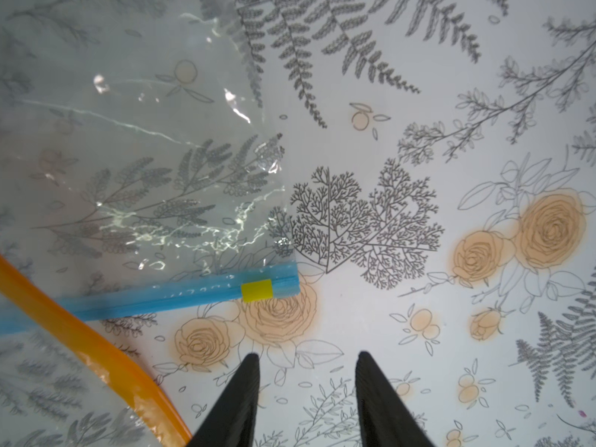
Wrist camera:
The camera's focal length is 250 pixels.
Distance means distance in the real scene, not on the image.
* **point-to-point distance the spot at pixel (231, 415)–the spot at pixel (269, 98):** 10.3 centimetres
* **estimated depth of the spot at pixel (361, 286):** 12.8 centimetres
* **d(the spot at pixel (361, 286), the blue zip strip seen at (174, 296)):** 9.0 centimetres
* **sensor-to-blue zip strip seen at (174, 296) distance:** 11.9 centimetres
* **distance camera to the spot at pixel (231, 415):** 6.6 centimetres
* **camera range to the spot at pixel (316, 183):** 11.4 centimetres
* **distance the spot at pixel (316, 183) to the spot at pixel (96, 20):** 10.0 centimetres
